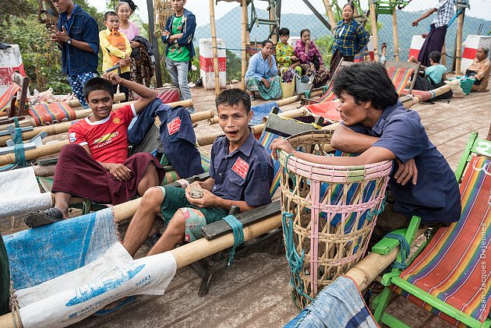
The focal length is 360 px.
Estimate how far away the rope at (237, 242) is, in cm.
199.4
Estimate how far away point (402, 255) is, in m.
1.785
